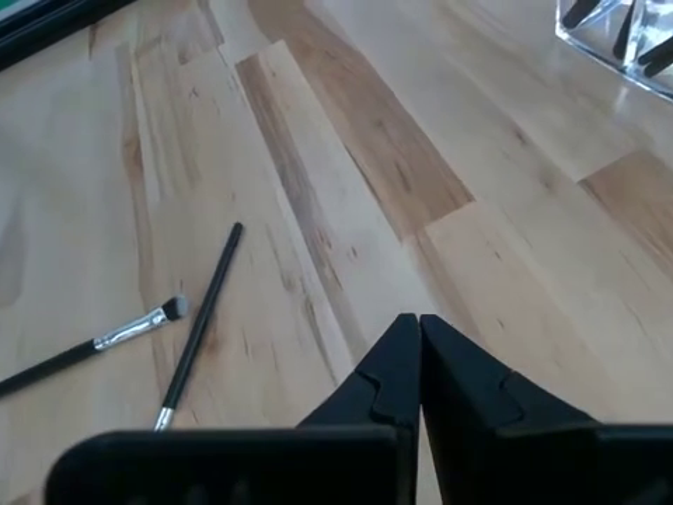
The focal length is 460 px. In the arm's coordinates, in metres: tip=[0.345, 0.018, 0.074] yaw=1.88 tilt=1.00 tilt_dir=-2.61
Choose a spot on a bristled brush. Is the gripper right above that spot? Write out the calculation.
Bristled brush: at (171, 310)
Where the gripper would land: (478, 420)
Gap right in the picture ≈ -0.151 m
Gap up in the picture ≈ 0.064 m
Picture right, in the arm's axes = (cos(yaw), sin(yaw)) = (cos(1.88), sin(1.88)) = (-0.304, 0.953)
Picture up, in the arm's axes = (-sin(yaw), cos(yaw)) = (-0.953, -0.304)
Move = gap right × picture right + gap up × picture up = -0.151 × (-0.304, 0.953) + 0.064 × (-0.953, -0.304) = (-0.015, -0.163) m
New position = tip + move = (0.345, 0.018) + (-0.015, -0.163) = (0.330, -0.145) m
Length of the move = √((-0.015)² + (-0.163)²) = 0.164 m
Lined up (within 0.02 m)? 0.164 ≥ 0.02, so no
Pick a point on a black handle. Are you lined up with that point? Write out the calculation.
Black handle: at (82, 351)
Where the gripper would land: (478, 420)
Gap right in the picture ≈ -0.203 m
Gap up in the picture ≈ 0.047 m
Picture right, in the arm's axes = (cos(yaw), sin(yaw)) = (cos(1.88), sin(1.88)) = (-0.304, 0.953)
Picture up, in the arm's axes = (-sin(yaw), cos(yaw)) = (-0.953, -0.304)
Move = gap right × picture right + gap up × picture up = -0.203 × (-0.304, 0.953) + 0.047 × (-0.953, -0.304) = (0.017, -0.208) m
New position = tip + move = (0.345, 0.018) + (0.017, -0.208) = (0.362, -0.190) m
Length of the move = √(0.017² + (-0.208)²) = 0.209 m
Lined up (within 0.02 m)? 0.209 ≥ 0.02, so no
